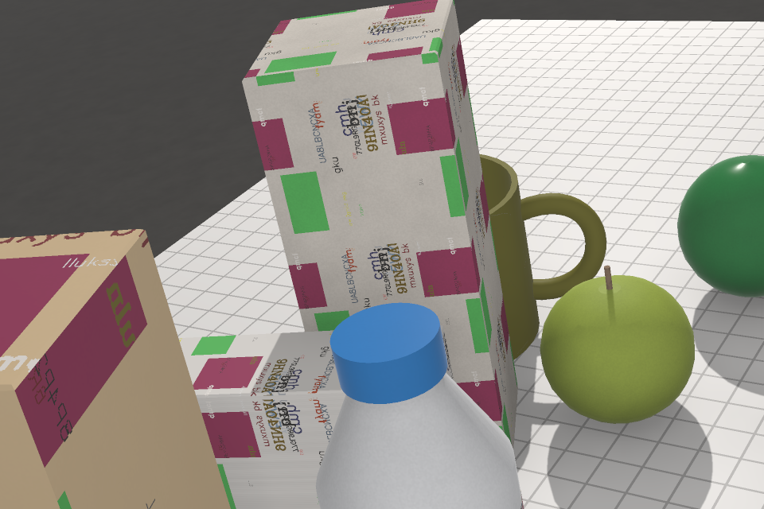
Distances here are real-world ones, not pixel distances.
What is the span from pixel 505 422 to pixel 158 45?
11.603 feet

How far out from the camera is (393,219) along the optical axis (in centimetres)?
46.3

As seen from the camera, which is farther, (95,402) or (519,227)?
(519,227)

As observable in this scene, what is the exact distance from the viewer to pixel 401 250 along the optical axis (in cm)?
46.9

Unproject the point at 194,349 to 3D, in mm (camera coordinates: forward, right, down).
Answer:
(482, -72, 36)

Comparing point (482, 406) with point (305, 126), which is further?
point (482, 406)

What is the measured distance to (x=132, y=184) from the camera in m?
2.92

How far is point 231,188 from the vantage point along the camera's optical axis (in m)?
2.79

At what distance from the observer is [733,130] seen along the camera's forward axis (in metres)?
0.77

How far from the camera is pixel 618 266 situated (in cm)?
65.0

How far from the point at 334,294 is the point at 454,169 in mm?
71

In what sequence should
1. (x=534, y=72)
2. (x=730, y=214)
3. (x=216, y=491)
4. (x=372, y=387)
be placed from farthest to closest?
(x=534, y=72) → (x=730, y=214) → (x=372, y=387) → (x=216, y=491)

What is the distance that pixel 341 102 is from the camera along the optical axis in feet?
1.46

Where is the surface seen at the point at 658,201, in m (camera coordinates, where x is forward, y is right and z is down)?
(0.706, 0.155, -0.030)

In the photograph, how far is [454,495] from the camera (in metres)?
0.34

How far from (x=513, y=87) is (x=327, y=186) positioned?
0.47m

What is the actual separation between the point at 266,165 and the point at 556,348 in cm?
14.5
